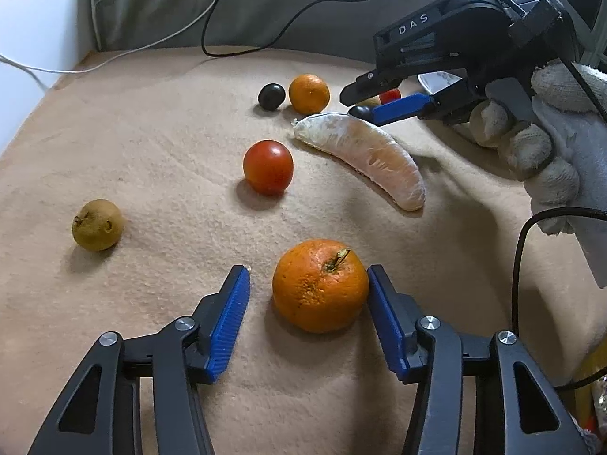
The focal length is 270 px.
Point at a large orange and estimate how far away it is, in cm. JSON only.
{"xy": [321, 283], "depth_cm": 9.8}
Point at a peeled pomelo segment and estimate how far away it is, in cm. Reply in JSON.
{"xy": [348, 137], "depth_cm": 19.1}
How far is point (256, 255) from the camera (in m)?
0.132
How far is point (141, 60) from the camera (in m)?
0.266
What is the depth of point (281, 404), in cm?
8.6
